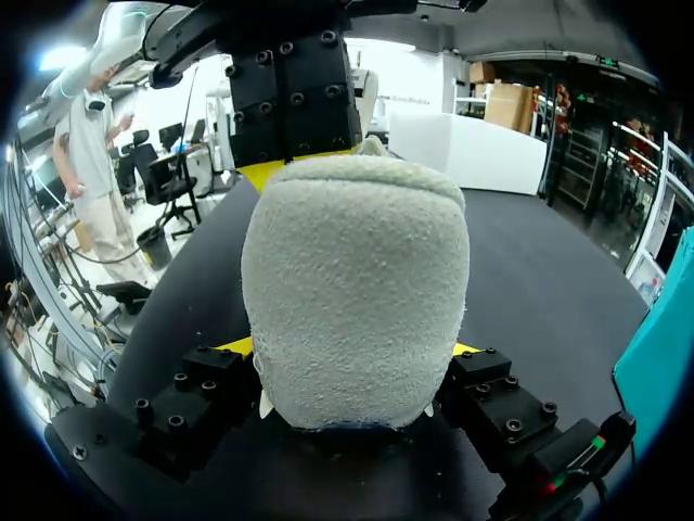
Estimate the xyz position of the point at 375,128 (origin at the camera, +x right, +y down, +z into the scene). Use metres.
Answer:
(0.210, -0.941, 1.516)

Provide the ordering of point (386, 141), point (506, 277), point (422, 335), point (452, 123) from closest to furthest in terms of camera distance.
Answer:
point (422, 335)
point (506, 277)
point (452, 123)
point (386, 141)

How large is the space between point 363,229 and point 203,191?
81.92 inches

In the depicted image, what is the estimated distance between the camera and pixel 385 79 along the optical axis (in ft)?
10.90

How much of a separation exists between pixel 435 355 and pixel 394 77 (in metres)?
4.74

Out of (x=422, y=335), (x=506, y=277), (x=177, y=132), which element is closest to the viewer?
(x=422, y=335)

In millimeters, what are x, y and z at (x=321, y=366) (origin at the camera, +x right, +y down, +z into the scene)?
(-7, 30, 58)

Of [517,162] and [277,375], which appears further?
[517,162]

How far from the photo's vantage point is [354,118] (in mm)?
70

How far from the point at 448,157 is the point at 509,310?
310 mm

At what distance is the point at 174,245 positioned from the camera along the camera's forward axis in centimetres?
158.7

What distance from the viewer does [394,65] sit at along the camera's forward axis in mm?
3146

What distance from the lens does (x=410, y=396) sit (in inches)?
2.38

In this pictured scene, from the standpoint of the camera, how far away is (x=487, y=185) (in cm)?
40.0

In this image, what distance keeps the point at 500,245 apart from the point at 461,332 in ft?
0.51

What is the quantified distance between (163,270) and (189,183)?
72.5 centimetres

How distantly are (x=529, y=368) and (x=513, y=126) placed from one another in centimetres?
338.7

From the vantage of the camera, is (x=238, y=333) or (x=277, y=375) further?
(x=238, y=333)

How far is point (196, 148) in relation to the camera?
149.9 cm

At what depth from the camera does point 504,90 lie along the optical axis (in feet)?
6.72

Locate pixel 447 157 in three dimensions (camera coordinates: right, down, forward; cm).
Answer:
(18.1, -17.7, 36.3)

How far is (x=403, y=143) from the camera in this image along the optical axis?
21.58 inches

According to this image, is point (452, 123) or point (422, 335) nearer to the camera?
point (422, 335)
